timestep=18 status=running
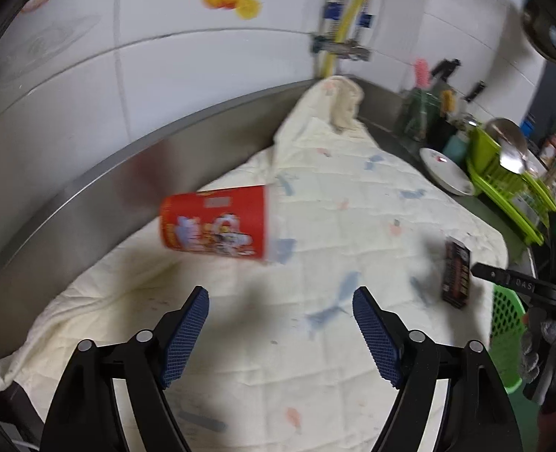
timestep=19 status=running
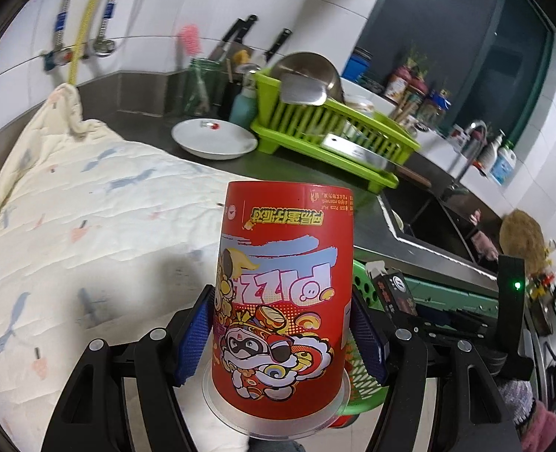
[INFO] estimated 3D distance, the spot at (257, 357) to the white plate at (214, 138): 49.7 cm
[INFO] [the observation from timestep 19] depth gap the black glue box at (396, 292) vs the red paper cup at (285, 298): 15.8 cm
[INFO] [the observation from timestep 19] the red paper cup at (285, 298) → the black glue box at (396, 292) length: 21.6 cm
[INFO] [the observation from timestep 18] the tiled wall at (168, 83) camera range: 19.1 cm
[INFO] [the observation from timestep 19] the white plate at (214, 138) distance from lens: 48.4 cm
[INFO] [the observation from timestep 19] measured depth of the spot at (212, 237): 28.5 cm
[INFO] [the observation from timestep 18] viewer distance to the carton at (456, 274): 25.5 cm
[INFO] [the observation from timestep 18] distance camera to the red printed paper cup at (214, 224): 19.6 cm
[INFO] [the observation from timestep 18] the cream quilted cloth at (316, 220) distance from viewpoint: 30.9 cm
